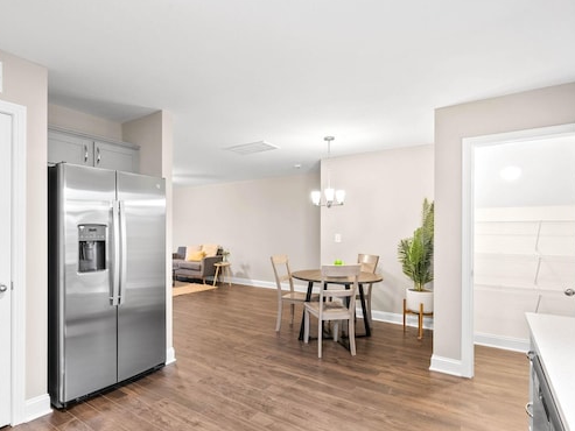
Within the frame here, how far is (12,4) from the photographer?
1.77m

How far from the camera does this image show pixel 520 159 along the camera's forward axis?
4192 mm

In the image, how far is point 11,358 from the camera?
2212 millimetres

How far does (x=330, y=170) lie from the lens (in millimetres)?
5914

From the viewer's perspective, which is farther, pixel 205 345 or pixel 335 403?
pixel 205 345

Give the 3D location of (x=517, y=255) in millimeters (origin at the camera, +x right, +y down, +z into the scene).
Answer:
(2629, 469, 4187)

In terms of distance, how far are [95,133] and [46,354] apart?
2242mm

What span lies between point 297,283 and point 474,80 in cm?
527

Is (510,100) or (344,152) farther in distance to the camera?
(344,152)

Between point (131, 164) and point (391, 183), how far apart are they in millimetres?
3644

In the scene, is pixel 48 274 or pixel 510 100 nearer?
pixel 48 274

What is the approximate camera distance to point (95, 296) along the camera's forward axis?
2.63 m

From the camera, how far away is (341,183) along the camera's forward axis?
5803mm

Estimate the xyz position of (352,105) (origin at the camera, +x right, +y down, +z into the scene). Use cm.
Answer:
(62, -106, 342)

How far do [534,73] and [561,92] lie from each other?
0.42 meters

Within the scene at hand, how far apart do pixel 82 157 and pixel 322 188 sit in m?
3.81

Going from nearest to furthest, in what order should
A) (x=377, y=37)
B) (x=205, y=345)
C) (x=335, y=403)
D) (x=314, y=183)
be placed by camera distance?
(x=377, y=37) → (x=335, y=403) → (x=205, y=345) → (x=314, y=183)

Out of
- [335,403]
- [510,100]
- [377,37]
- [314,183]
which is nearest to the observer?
[377,37]

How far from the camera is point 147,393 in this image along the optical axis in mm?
2757

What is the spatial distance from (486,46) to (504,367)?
2983 mm

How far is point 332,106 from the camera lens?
11.3ft

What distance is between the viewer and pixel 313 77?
279 cm

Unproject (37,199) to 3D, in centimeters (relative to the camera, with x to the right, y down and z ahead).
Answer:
(-181, -11, 239)
